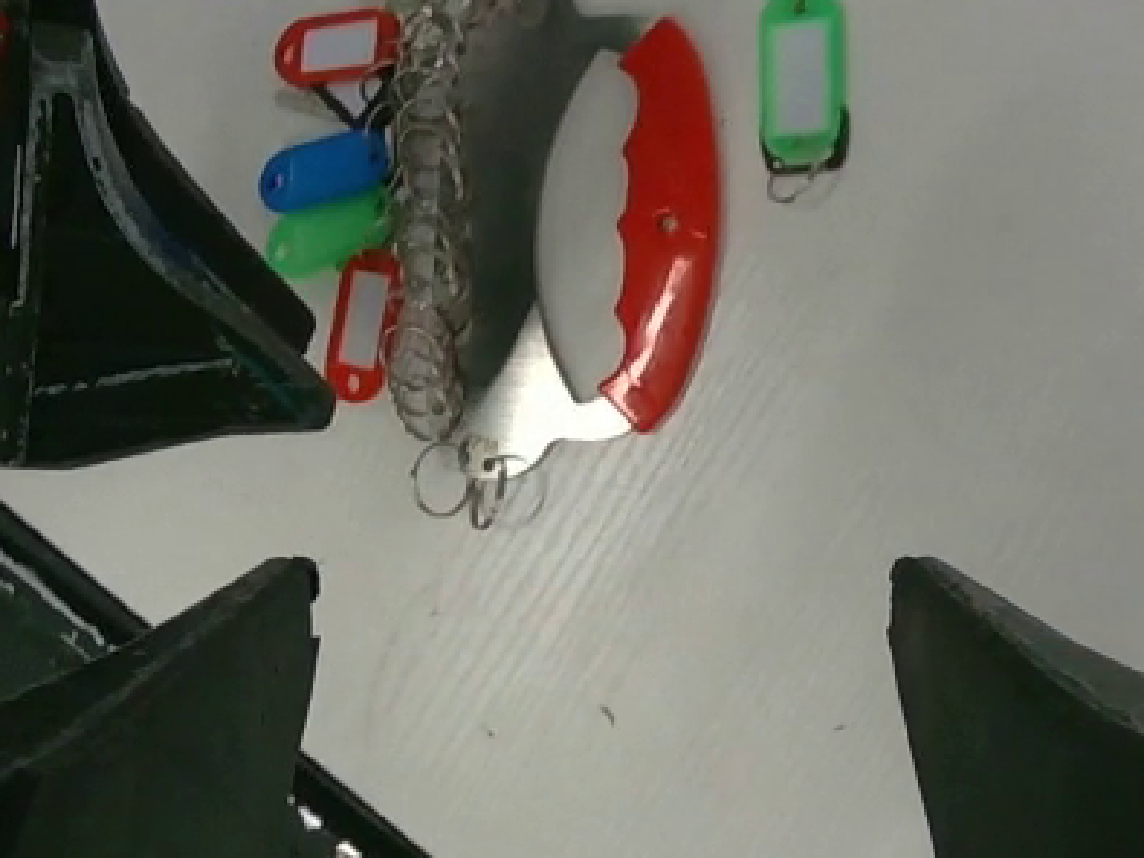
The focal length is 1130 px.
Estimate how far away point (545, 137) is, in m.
0.338
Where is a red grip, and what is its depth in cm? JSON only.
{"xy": [670, 213], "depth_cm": 32.0}
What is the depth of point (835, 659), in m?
0.303
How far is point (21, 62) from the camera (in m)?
0.221
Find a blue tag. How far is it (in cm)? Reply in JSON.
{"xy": [331, 169], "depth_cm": 35.3}
